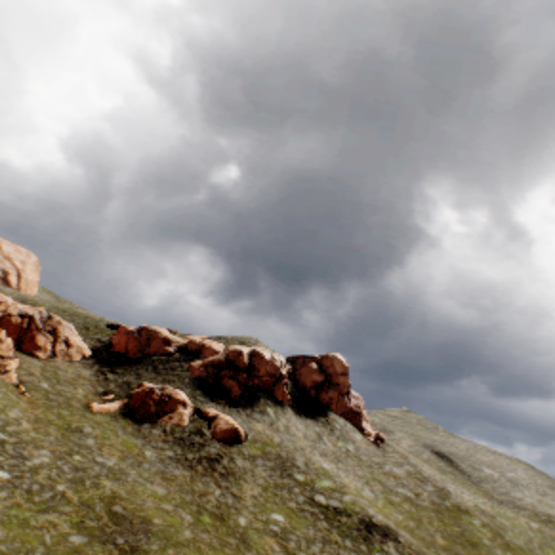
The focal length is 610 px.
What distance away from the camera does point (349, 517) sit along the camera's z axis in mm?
49568

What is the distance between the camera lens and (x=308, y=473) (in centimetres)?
5462

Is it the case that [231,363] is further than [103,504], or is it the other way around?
[231,363]

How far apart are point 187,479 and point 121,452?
6.07m

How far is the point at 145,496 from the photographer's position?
143 ft

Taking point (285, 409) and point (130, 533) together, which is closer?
point (130, 533)

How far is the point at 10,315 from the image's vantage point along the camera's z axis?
6317cm

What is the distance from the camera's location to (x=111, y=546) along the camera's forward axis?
36.6 meters

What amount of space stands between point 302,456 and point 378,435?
17.0 meters

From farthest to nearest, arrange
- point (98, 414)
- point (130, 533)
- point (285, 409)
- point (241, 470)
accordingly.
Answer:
point (285, 409)
point (98, 414)
point (241, 470)
point (130, 533)

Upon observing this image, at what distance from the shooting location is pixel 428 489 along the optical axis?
6249 centimetres

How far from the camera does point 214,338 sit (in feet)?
242

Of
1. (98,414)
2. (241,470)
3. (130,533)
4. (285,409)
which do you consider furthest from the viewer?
(285,409)

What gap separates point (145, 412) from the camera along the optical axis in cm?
5669

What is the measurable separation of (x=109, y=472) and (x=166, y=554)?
10.4 meters

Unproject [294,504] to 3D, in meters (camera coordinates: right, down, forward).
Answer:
(1.48, 19.37, 49.17)

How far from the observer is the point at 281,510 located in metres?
47.8

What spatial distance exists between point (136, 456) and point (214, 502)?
321 inches

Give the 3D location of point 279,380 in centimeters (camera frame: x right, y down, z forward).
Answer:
(28, 1190, 6631)

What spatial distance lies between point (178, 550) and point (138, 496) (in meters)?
6.67

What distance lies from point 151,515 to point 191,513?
3.38 meters

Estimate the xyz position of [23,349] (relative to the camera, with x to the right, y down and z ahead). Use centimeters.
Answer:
(-2567, 792, 6200)
